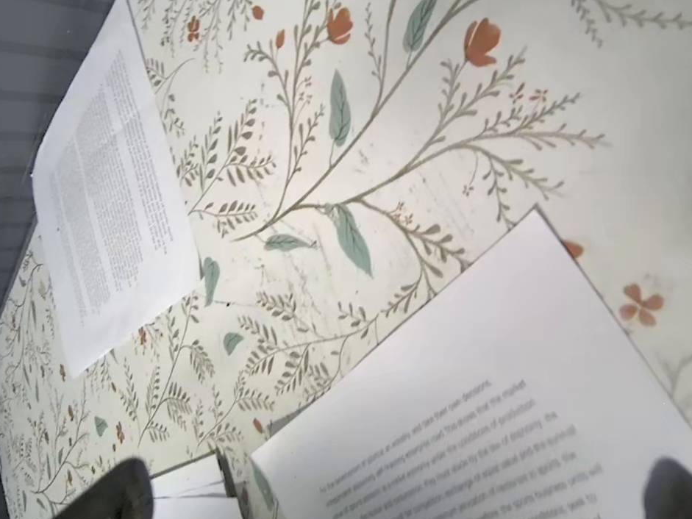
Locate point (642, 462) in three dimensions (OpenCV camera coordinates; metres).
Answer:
(0.091, 0.058, 0.148)

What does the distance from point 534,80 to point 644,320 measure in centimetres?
7.9

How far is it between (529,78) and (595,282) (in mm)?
66

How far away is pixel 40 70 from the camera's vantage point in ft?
1.483

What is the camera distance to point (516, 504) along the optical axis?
0.184m

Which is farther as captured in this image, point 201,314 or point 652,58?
point 201,314

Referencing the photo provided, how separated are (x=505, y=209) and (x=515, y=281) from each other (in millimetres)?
24

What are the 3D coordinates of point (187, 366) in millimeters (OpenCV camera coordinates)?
(-104, 65, 359)

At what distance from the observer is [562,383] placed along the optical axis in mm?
163

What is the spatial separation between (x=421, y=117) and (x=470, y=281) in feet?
0.205

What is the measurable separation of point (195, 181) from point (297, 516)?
0.191 m

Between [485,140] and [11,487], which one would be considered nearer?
[485,140]

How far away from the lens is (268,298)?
0.280 meters

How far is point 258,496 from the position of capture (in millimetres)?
316

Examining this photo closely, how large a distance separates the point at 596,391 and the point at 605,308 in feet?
0.085

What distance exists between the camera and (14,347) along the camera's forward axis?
69.5cm

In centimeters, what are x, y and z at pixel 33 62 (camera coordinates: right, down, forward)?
(-26.3, -16.0, 44.1)

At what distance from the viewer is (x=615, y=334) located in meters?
0.148

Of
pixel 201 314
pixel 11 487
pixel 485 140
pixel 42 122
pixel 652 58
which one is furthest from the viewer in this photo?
pixel 11 487

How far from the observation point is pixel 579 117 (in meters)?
0.144

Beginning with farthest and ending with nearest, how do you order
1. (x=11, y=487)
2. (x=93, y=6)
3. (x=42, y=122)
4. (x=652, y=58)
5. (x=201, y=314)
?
(x=11, y=487) > (x=42, y=122) > (x=93, y=6) > (x=201, y=314) > (x=652, y=58)

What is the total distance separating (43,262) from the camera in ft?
1.858
